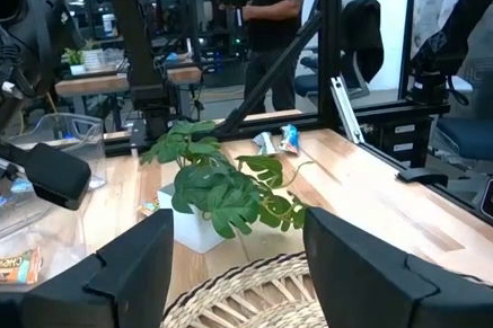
[request] Moving forward 10 centimeters along where it's aimed, does the hand stay short of the potted sprig seen at (221, 198)? Yes or no?
[reply] yes
[request] Is the gripper pointing at the potted sprig seen at (221, 198) tightly enough, meaning within 4 centimeters? Yes or no?
[reply] no
